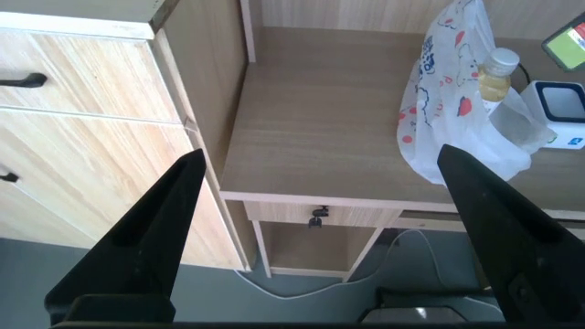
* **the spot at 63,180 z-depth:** 23.3 in
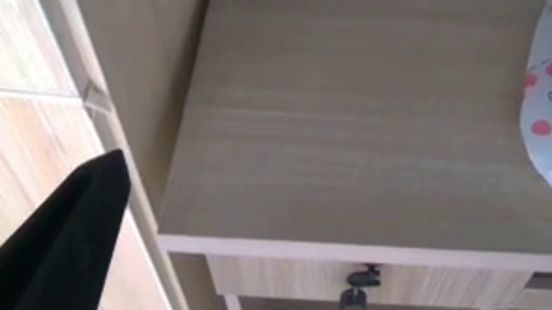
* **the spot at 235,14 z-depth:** 24.5 in
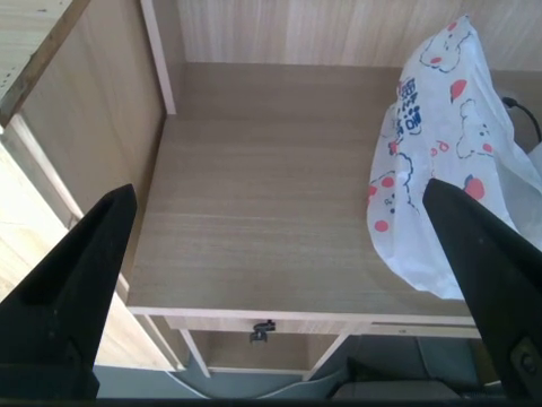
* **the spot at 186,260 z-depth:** 17.6 in
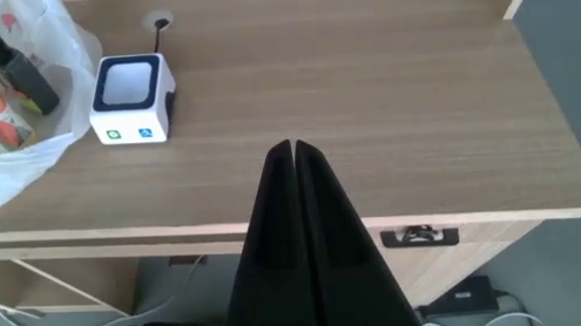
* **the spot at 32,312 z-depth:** 39.0 in
